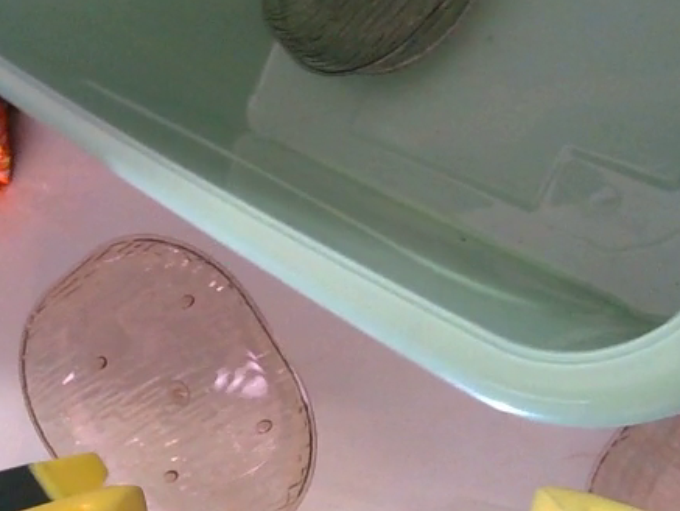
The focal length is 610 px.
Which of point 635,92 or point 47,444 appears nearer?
point 635,92

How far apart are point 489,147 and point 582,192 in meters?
0.06

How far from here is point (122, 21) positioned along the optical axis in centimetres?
34.4

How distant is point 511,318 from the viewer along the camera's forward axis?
13.2cm

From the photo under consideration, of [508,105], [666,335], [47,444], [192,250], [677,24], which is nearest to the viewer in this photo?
[666,335]

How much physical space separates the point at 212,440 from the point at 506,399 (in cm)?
33.1

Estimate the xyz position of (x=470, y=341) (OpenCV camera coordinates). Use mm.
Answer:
(27, 18, 127)

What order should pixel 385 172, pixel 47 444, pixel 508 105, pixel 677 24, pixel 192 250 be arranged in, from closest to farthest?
pixel 677 24 → pixel 508 105 → pixel 385 172 → pixel 192 250 → pixel 47 444

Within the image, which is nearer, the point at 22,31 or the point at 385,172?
the point at 22,31

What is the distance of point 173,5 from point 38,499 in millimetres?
275

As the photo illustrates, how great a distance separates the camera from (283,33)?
1.233 ft

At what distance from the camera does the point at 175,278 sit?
0.46 meters

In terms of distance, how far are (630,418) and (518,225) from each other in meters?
0.22

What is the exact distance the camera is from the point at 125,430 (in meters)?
0.46

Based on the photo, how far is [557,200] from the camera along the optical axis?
1.017 feet

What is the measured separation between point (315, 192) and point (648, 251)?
190 mm

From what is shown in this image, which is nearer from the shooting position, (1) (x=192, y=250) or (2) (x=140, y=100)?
(2) (x=140, y=100)

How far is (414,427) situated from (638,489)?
0.375 ft

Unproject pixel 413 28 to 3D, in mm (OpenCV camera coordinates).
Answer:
(39, -120, 335)

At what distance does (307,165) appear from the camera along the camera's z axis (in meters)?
0.40

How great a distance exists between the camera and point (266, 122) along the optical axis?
42.3 centimetres

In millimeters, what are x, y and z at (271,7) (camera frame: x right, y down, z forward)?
(-43, -153, 389)

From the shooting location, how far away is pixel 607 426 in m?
0.11
